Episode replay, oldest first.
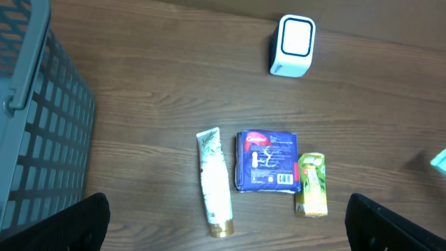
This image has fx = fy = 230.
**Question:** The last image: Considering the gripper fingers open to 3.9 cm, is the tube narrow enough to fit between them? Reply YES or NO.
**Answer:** NO.

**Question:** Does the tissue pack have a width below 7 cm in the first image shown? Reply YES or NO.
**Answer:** NO.

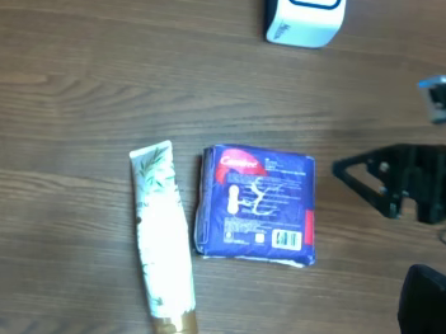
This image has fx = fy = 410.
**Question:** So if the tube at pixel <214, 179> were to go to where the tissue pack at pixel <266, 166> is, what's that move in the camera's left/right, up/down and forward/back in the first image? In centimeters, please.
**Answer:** 10.6 right, 2.2 up, 1.3 forward

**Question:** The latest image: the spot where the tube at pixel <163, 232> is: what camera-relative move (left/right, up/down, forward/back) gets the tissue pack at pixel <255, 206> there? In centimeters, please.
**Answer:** 10.1 left, 2.5 down, 1.2 back

